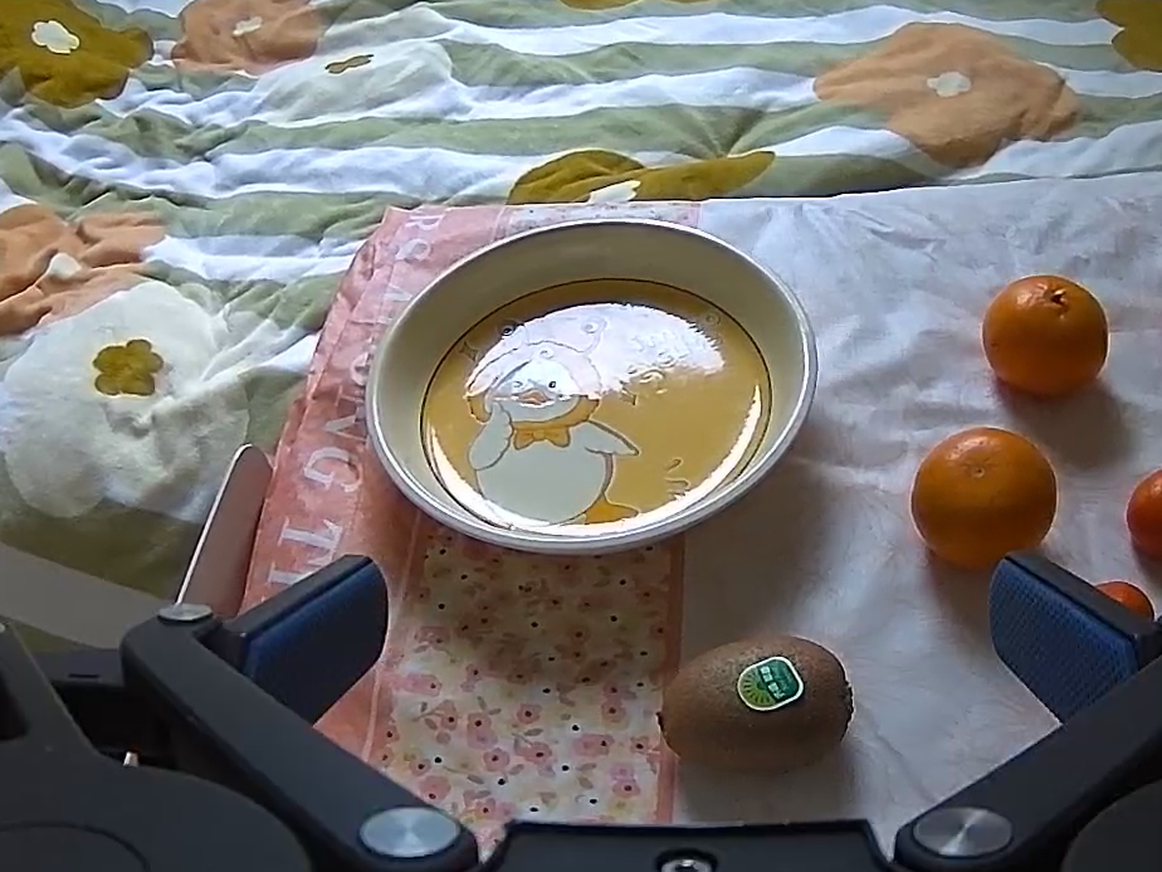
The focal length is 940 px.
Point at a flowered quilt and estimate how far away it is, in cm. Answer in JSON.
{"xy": [101, 181], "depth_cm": 93.5}
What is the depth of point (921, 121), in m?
0.91
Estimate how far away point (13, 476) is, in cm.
63.4
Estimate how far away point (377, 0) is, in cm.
115.0
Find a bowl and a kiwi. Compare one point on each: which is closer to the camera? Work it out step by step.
Bowl: pixel (590, 386), depth ≈ 43.2 cm
Kiwi: pixel (751, 705), depth ≈ 29.0 cm
Compare the depths: 29.0 < 43.2
Closer to the camera: kiwi
